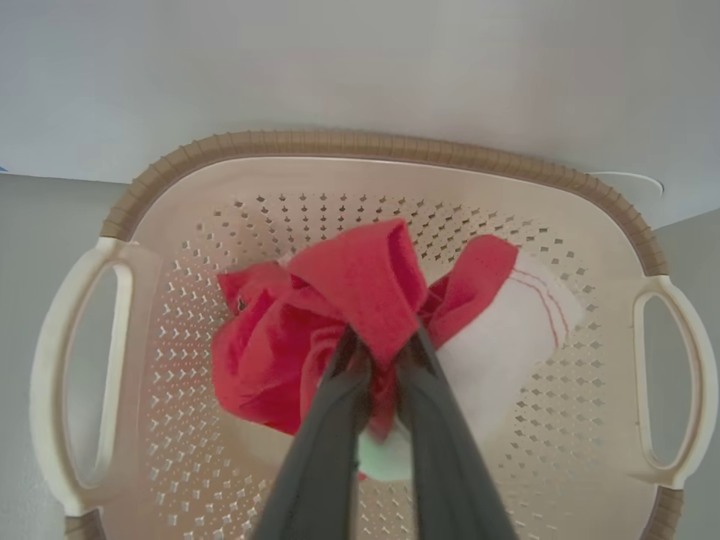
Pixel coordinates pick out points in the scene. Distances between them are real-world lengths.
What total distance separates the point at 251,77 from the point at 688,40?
194mm

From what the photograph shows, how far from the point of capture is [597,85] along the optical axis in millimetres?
176

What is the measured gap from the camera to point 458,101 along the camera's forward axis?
19.3cm

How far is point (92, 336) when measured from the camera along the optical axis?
0.857ft

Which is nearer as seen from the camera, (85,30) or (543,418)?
(85,30)

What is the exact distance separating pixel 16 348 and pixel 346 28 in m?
0.326

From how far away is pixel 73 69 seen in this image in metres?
0.180

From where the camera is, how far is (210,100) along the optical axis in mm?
198

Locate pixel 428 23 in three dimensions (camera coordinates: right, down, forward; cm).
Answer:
(2.7, -9.8, 14.7)

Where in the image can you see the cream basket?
(383,142)

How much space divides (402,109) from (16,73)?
0.192 meters

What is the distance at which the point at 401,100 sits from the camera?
0.195 m

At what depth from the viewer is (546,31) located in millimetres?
146

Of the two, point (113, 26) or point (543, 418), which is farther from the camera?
point (543, 418)

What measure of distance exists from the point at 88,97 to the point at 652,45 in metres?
0.275

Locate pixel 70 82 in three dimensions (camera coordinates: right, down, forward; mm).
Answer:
(-145, -94, 189)

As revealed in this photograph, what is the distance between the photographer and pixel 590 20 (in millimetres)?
139
